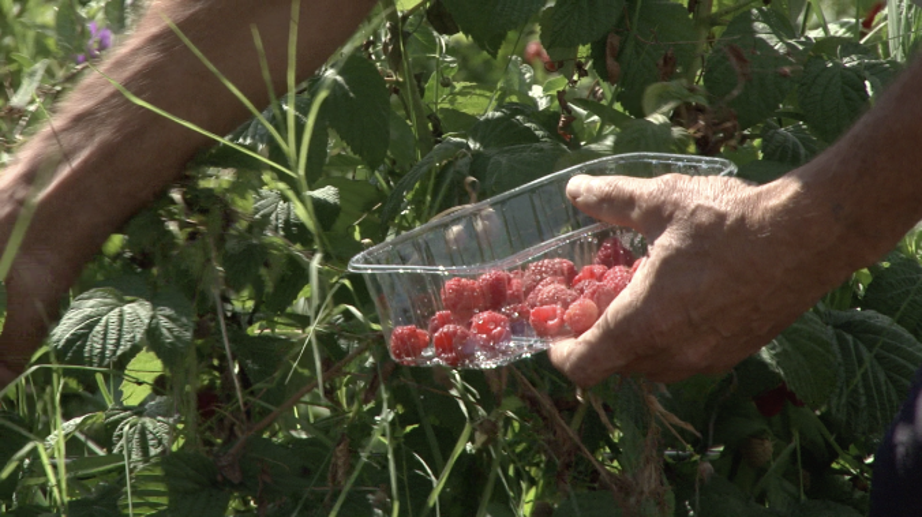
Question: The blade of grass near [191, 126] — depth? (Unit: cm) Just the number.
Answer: 64.2

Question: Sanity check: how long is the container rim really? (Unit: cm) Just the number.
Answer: 17.5

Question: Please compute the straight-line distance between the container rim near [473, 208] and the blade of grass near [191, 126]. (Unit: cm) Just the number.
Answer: 14.6

